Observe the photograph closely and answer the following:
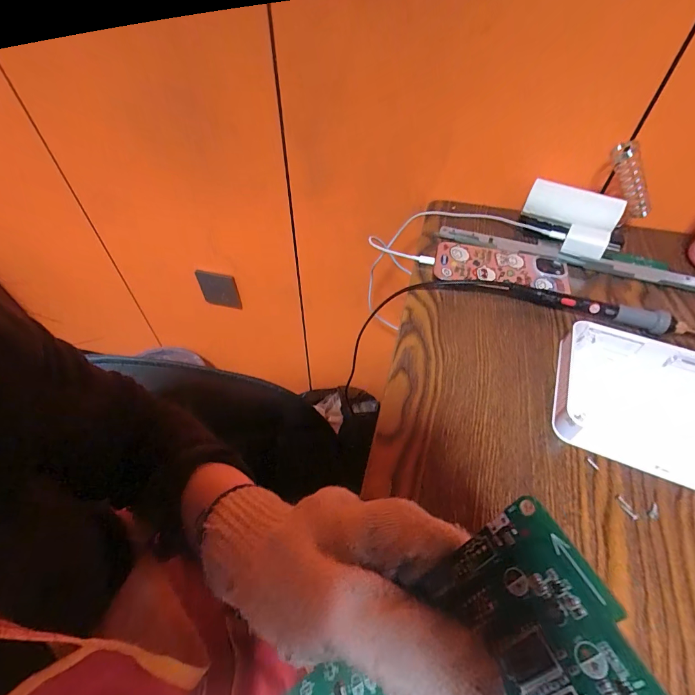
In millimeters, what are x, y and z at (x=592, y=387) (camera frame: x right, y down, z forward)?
(202, 33, 302)

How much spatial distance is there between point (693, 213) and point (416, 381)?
40.8 centimetres

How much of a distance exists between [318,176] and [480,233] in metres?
0.209

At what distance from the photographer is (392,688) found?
0.343 ft

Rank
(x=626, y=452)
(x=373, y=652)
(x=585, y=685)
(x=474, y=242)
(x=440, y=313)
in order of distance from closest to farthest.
(x=585, y=685)
(x=373, y=652)
(x=626, y=452)
(x=440, y=313)
(x=474, y=242)

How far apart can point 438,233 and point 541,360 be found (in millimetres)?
206

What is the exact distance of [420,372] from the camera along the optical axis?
12.83 inches

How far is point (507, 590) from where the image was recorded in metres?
0.110

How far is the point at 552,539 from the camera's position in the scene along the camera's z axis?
4.08 inches

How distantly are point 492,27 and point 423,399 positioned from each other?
330 mm

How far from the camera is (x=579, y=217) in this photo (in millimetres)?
420

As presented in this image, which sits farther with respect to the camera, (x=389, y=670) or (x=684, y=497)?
(x=684, y=497)

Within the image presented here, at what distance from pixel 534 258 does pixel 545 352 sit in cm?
12.9

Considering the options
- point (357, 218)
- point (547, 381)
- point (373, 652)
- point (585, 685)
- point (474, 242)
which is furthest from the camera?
point (357, 218)

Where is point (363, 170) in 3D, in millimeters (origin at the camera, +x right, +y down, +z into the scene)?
(19, -208, 432)

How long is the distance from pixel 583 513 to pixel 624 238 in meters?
0.348

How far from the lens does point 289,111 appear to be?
277 mm

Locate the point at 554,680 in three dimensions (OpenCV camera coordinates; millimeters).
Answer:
(54, 86, 95)

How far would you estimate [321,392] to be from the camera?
91.1 centimetres

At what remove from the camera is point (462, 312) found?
1.213ft

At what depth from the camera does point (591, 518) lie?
252mm

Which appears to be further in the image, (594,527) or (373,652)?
(594,527)

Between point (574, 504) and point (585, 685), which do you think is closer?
point (585, 685)
